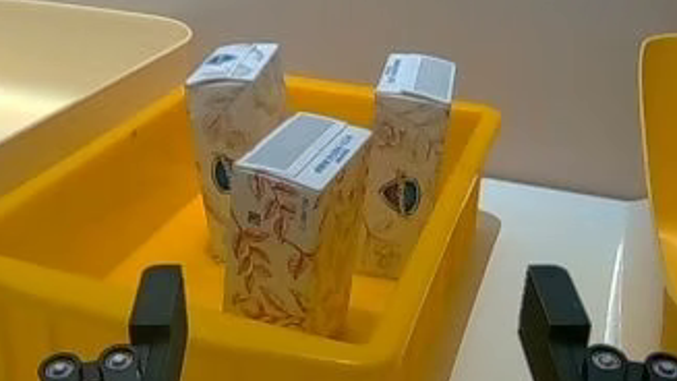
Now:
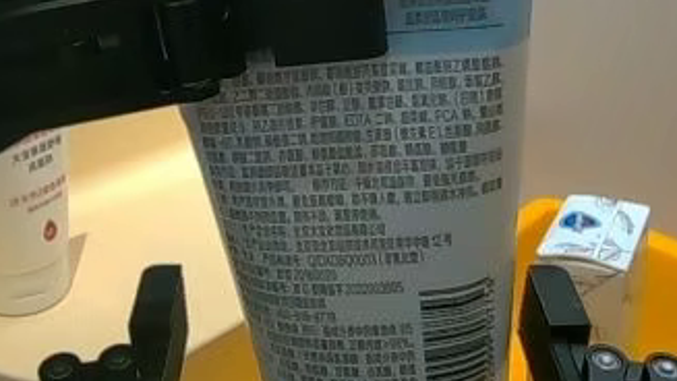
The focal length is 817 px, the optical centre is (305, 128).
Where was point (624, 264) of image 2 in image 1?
[252, 77]
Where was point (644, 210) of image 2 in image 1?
[273, 46]
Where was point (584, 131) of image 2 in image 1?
[245, 17]
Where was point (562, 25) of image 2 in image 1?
out of view
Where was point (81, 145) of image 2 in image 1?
out of view
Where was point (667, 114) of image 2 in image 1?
out of view
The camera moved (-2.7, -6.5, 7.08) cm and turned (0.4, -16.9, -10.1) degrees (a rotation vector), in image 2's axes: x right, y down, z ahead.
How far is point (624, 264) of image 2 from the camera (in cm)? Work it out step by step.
Same point in image 1: (252, 77)
Lens distortion: small
Corrected for the turn = (252, 77) rotated by (-0.4, 16.9, 10.1) degrees = (505, 94)
Parallax in y = 94 - 264 = -170 px
Pixels from centre = 94 - 128 = -34 px
Depth = (focal length * move down - pixels from centre * move ahead) / parallax = (817 * (-6.5) - (-34) * 7.08) / (-170) = (-5310.5 - (-240.72)) / (-170) = -5069.78 / (-170) = 29.8 cm
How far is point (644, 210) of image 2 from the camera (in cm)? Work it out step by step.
Same point in image 1: (273, 46)
Lens distortion: small
Corrected for the turn = (273, 46) rotated by (-0.4, 16.9, 10.1) degrees = (533, 66)
Parallax in y = 66 - 210 = -144 px
Pixels from centre = 66 - 128 = -62 px
Depth = (focal length * move down - pixels from centre * move ahead) / parallax = (817 * (-6.5) - (-62) * 7.08) / (-144) = (-5310.5 - (-438.96)) / (-144) = -4871.54 / (-144) = 33.8 cm
